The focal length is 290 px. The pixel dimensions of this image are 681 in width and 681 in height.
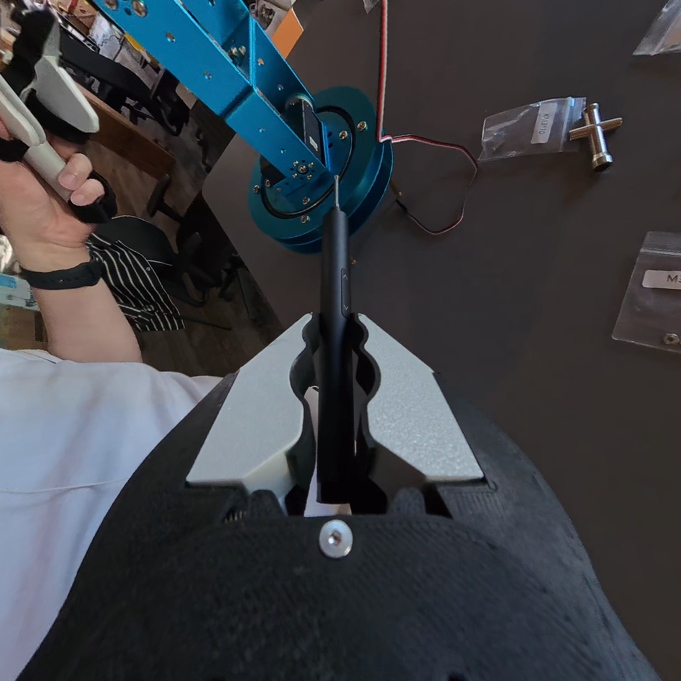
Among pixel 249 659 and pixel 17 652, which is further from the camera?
pixel 17 652

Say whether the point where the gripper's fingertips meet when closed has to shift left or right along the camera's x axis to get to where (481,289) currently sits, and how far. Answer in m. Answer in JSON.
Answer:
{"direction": "right", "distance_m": 0.104}

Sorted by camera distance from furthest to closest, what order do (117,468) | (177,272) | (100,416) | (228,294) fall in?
(228,294) > (177,272) > (100,416) > (117,468)

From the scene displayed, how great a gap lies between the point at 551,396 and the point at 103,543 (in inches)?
8.38

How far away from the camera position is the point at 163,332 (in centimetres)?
237.6

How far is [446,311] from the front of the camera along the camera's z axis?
21.8cm

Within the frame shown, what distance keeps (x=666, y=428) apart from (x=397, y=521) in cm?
18.6

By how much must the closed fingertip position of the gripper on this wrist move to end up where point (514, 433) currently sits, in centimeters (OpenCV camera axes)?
(11.3, 7.2, 2.9)

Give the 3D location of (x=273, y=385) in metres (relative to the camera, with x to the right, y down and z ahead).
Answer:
(-0.021, 0.014, 0.090)

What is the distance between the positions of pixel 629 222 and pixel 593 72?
0.114 meters

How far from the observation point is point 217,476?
0.211 feet

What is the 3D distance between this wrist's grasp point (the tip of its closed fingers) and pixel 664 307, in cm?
18.0

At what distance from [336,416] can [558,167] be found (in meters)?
0.224

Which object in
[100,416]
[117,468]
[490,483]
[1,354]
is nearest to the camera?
[490,483]

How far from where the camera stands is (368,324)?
0.122 metres

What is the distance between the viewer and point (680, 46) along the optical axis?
17.2cm

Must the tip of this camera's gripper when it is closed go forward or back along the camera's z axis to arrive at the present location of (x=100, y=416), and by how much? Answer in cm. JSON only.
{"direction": "forward", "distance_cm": 7.2}

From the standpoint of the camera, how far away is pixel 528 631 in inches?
1.59

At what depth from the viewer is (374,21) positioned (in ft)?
1.024

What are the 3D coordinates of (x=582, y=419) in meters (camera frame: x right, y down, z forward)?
(0.141, 0.046, 0.166)

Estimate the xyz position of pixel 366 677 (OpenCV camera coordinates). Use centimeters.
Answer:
(0.3, 4.4, 3.7)

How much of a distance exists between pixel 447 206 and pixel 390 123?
11.6 centimetres

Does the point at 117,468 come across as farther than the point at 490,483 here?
Yes

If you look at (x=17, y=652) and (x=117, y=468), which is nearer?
(x=17, y=652)

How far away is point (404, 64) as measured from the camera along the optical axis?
28.0 centimetres

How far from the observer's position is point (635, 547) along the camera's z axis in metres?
0.147

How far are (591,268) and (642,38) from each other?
15.4 centimetres
